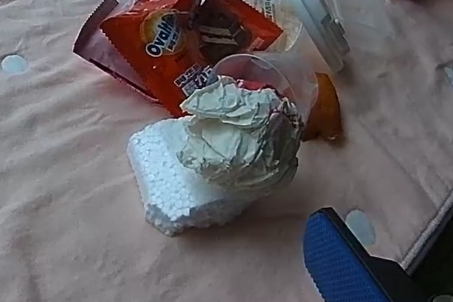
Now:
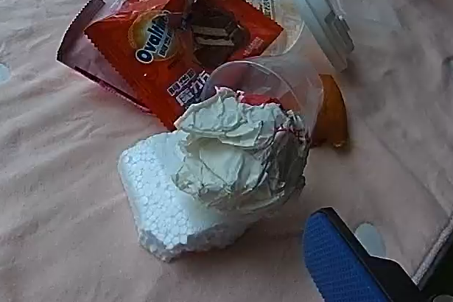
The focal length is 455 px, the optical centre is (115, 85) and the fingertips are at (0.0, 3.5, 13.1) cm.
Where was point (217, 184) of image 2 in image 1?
[217, 159]
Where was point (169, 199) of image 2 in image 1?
[174, 177]
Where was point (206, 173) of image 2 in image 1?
[207, 150]
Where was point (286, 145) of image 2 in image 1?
[280, 126]
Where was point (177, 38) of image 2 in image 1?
[184, 35]
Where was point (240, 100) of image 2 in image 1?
[239, 86]
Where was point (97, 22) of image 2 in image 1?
[111, 18]
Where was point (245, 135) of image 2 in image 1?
[243, 115]
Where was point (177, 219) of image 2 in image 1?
[180, 194]
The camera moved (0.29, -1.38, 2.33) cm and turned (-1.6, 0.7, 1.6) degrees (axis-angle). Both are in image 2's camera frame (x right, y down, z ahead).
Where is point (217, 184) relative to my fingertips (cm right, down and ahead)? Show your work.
Same point in image 1: (217, 159)
Lens distortion: small
With the camera's turn undone = (217, 159) rotated by (1.6, -0.7, -1.6) degrees = (213, 143)
Parallax in y = 143 − 184 = -41 px
Pixels from centre = 143 − 85 = 58 px
Depth = (focal length × move down − pixels from centre × move ahead) ÷ parallax = (455 × (-1.38) − 58 × 2.33) ÷ (-41) = (-627.9 − 135.14) ÷ (-41) = -763.04 ÷ (-41) = 18.6 cm
Right of the camera ≈ 4.3 cm
Down from the camera ≈ 4.2 cm
From the fingertips = (right, down, depth) − fingertips = (4.3, 4.2, 18.6) − (0.0, 3.5, 13.1) = (4.3, 0.7, 5.5) cm
Between the fingers? no
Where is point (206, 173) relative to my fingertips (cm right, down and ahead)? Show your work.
Same point in image 1: (207, 150)
Lens distortion: small
With the camera's turn undone = (207, 150) rotated by (1.6, -0.7, -1.6) degrees = (203, 134)
Parallax in y = 134 − 173 = -39 px
Pixels from centre = 134 − 85 = 49 px
Depth = (focal length × move down − pixels from centre × move ahead) ÷ parallax = (455 × (-1.38) − 49 × 2.33) ÷ (-39) = (-627.9 − 114.17) ÷ (-39) = -742.07 ÷ (-39) = 19.0 cm
Right of the camera ≈ 3.9 cm
Down from the camera ≈ 3.8 cm
From the fingertips = (right, down, depth) − fingertips = (3.9, 3.8, 19.0) − (0.0, 3.5, 13.1) = (3.9, 0.3, 5.9) cm
Between the fingers? no
